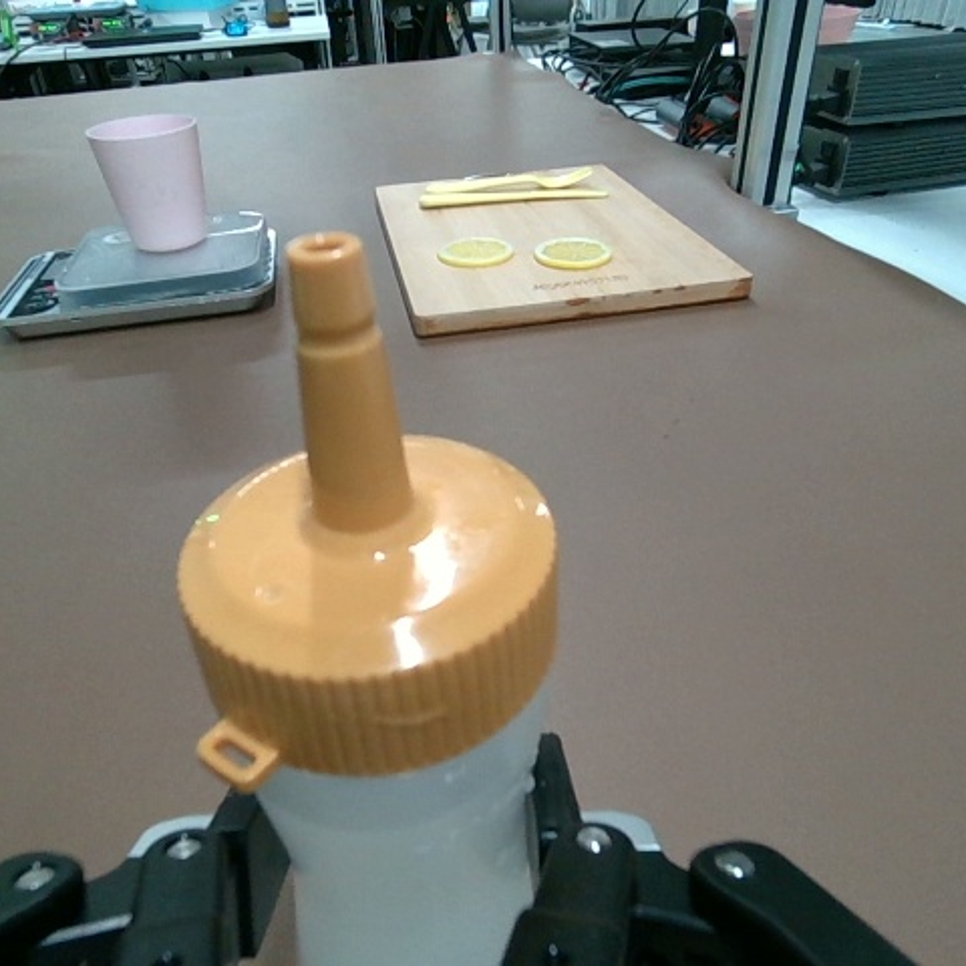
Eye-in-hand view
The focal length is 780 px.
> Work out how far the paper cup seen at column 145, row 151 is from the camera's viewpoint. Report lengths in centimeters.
52.7 centimeters
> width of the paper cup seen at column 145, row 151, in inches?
2.5 inches
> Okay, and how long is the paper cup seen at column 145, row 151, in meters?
0.105 meters
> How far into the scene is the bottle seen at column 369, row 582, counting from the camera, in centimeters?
9.6 centimeters
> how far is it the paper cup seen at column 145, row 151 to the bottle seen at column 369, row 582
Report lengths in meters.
0.533 meters
